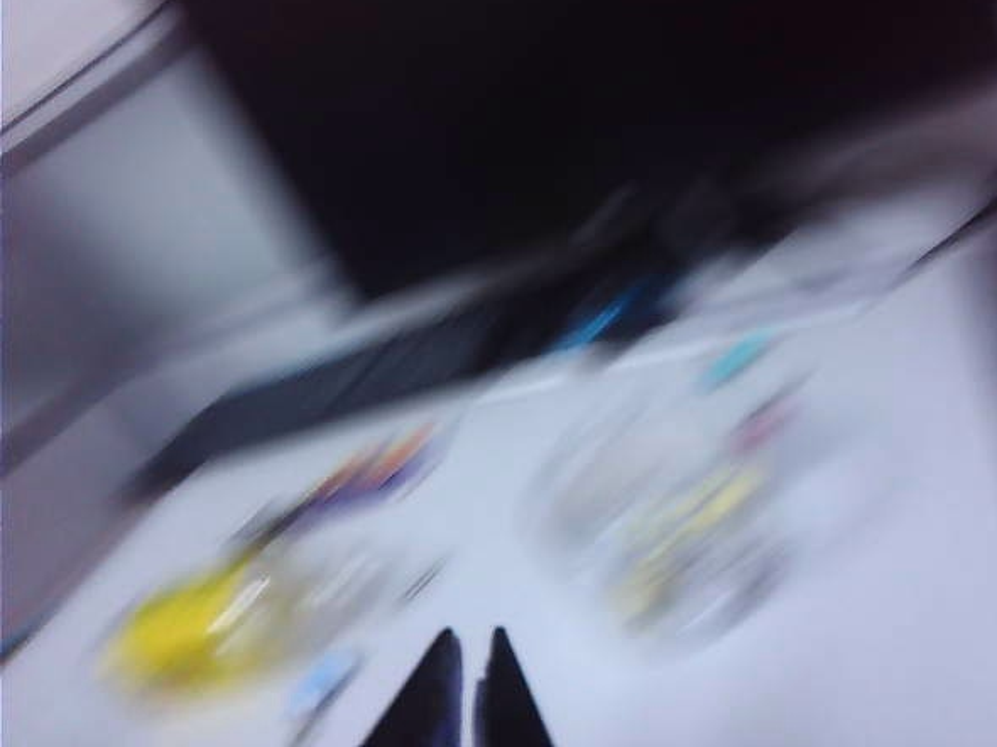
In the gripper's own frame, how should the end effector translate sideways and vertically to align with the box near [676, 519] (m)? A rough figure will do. right: 0.07 m, down: 0.20 m
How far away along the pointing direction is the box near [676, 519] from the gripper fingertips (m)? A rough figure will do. 0.22 m
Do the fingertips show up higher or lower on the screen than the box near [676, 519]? lower
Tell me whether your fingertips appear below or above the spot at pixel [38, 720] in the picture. above
